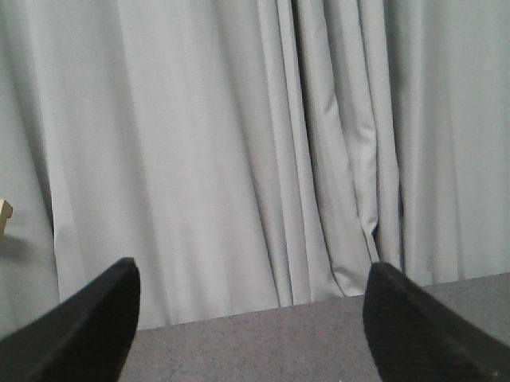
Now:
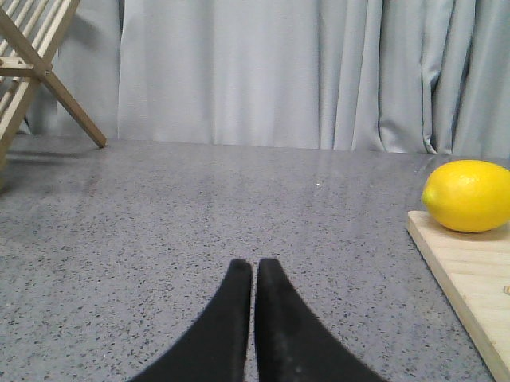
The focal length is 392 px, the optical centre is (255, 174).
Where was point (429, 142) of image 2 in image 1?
hidden
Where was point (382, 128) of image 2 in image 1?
[336, 273]
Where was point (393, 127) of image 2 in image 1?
[346, 272]
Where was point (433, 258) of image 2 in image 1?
out of view
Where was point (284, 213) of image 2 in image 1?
out of view
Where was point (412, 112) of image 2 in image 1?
[361, 259]
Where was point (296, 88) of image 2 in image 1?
[246, 257]
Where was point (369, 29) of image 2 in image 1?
[304, 196]
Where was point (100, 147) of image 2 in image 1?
hidden
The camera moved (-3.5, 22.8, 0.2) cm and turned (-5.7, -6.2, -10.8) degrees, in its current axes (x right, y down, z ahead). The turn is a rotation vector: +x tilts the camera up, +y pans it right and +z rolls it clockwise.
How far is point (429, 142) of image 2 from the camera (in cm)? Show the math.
Same point in image 1: hidden, so can't triangulate
Depth by eye ≈ 70.2 cm
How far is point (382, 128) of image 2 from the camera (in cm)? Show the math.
Same point in image 1: (336, 273)
Lens distortion: small
Without the rotation = (336, 273) rotated by (5.7, 6.2, 10.8) degrees = (362, 252)
Shift in y = 252 − 128 = 124 px
Pixels from centre = 252 − 174 = 78 px
Depth = (focal length × move down − pixels from centre × move ahead) ÷ shift = (392 × 22.8 − 78 × 0.2) ÷ 124 = (8937.6 − 15.6) ÷ 124 = 8922 ÷ 124 = 72.0 cm
